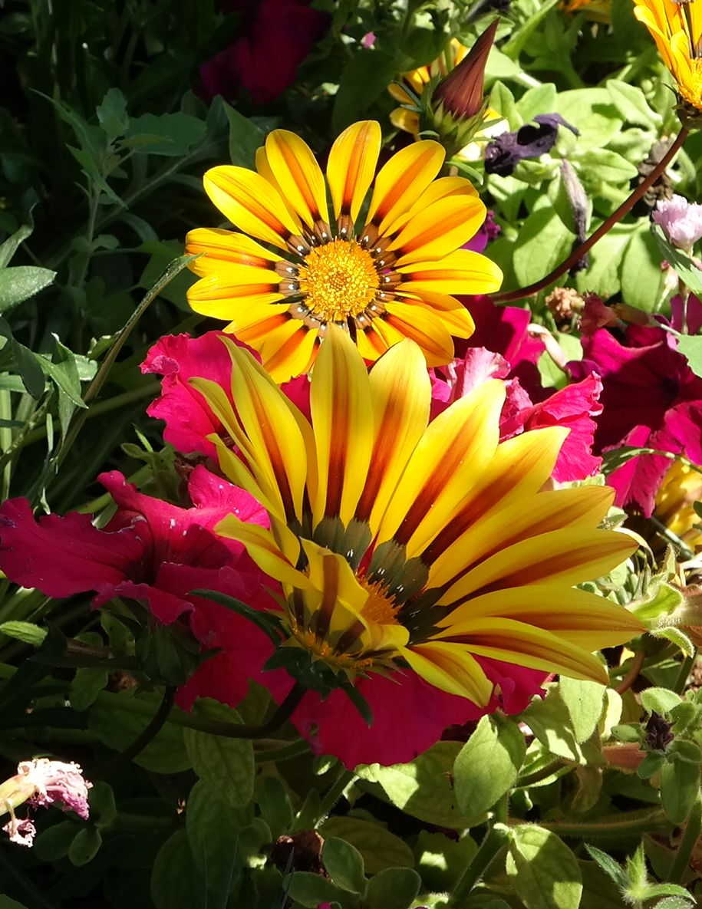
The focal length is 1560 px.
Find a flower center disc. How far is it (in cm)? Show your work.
Location: (338, 281)
Endpoints: (322, 321), (354, 240)
Size in pixels = √((354 − 322)² + (321 − 240)²) = 87 px
Actual size ≈ 2.1 cm
Distance from the camera = focal length × actual size ÷ size in pixels = 1560 × 2.1 ÷ 87 = 37.7 cm
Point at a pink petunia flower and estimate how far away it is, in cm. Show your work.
Location: (526, 412)
Endpoints: (441, 367), (601, 459)
Size in pixels = √((601 − 441)² + (459 − 367)²) = 185 px
Actual size ≈ 3.8 cm
Distance from the camera = focal length × actual size ÷ size in pixels = 1560 × 3.8 ÷ 185 = 32.0 cm
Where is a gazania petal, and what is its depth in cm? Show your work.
Location: (339, 426)
Endpoints: (339, 328), (343, 522)
Size in pixels = √((343 − 339)² + (522 − 328)²) = 194 px
Actual size ≈ 3.4 cm
Distance from the camera = focal length × actual size ÷ size in pixels = 1560 × 3.4 ÷ 194 = 27.3 cm
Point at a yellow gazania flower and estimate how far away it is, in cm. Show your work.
Location: (417, 524)
Endpoints: (196, 382), (614, 643)
Size in pixels = √((614 − 196)² + (643 − 382)²) = 493 px
Actual size ≈ 8.5 cm
Distance from the camera = focal length × actual size ÷ size in pixels = 1560 × 8.5 ÷ 493 = 26.9 cm
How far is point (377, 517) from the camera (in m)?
0.28
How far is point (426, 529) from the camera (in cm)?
28.0
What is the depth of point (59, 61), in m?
0.46
